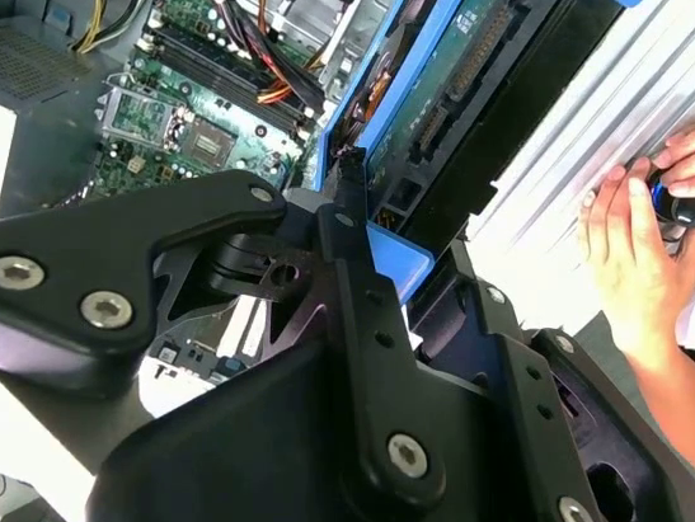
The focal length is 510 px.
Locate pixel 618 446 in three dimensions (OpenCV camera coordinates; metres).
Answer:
(0.052, 0.035, 0.096)

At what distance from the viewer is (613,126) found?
1.470 ft

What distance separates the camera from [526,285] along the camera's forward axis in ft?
1.791

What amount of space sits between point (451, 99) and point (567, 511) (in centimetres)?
9.1

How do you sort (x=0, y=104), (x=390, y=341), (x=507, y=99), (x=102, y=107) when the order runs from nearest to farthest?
(x=390, y=341)
(x=507, y=99)
(x=0, y=104)
(x=102, y=107)

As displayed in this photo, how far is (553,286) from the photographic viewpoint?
1.786ft

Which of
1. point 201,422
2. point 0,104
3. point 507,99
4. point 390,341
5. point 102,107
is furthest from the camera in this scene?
point 102,107

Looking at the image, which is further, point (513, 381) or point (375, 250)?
point (375, 250)

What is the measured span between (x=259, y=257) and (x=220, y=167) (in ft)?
1.291

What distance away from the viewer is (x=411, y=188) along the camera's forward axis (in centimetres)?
13.1

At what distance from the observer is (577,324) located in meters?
0.568

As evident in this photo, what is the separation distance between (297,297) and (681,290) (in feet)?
1.595

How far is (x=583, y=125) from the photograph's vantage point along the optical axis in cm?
44.9

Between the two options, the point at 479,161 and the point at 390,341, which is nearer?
the point at 390,341

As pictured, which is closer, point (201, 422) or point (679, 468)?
point (201, 422)

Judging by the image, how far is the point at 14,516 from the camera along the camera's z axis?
86.02 inches

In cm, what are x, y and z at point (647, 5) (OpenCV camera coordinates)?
(24.2, -20.6, 39.5)

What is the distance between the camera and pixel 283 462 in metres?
0.064

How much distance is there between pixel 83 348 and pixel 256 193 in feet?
0.183

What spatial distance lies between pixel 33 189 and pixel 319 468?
0.427 meters

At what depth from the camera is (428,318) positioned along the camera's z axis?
0.141 meters

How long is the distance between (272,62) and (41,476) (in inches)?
13.68

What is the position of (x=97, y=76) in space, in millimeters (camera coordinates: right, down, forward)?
(-205, -151, 407)
